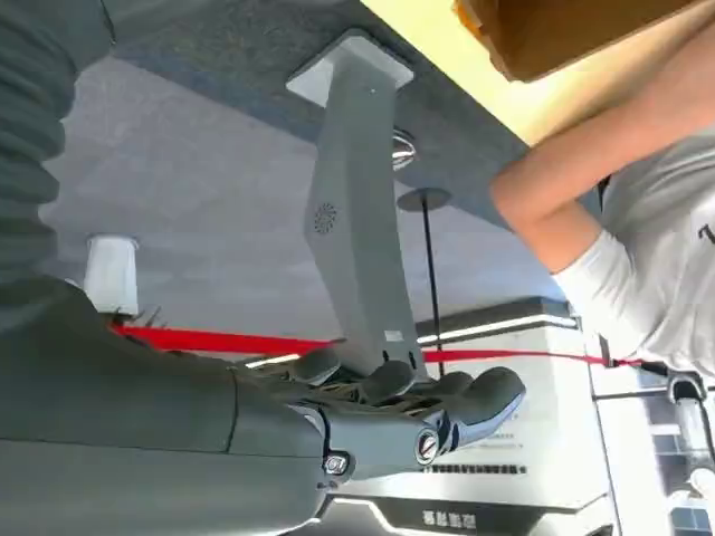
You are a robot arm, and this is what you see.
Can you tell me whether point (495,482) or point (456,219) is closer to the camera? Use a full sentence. Of point (495,482) and point (456,219), the shallower in depth is point (456,219).
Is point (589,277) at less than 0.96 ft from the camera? No
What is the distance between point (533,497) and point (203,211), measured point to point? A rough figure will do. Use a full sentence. The actual distance between point (533,497) and point (203,211) is close to 13 ft.
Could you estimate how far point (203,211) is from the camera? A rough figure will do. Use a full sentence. By my estimate, point (203,211) is 8 ft from the camera.
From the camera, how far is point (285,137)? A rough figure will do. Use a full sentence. The distance from the camera to point (285,137) is 6 ft.
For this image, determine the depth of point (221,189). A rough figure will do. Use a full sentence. Looking through the camera, point (221,189) is about 8 ft away.
